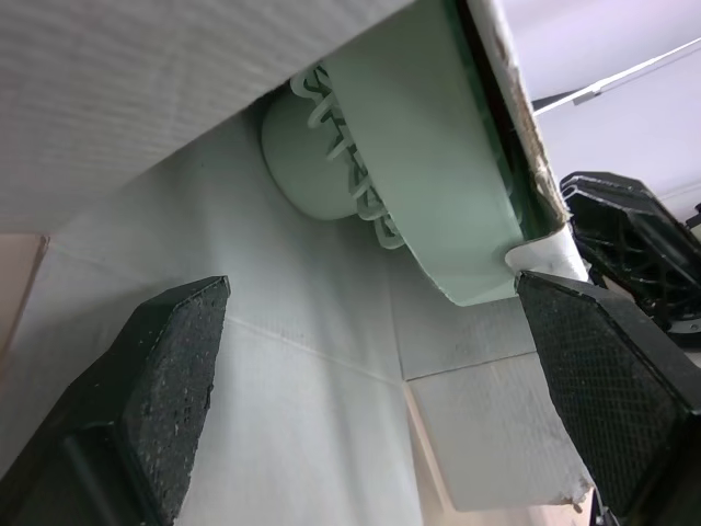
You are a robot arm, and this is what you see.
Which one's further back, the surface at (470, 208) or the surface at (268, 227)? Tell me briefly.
the surface at (268, 227)
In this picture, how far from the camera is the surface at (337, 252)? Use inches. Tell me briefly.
Around 6.9 in.
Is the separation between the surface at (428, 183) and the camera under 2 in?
No.
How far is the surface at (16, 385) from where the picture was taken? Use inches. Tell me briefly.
It's roughly 2.6 in from the lens.
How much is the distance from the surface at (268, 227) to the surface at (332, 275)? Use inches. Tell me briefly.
approx 1.4 in
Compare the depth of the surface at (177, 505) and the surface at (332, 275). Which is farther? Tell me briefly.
The surface at (332, 275) is deeper.
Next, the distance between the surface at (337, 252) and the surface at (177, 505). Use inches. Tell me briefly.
4.5 in
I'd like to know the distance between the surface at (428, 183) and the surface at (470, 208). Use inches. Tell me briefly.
Just about 0.4 in.
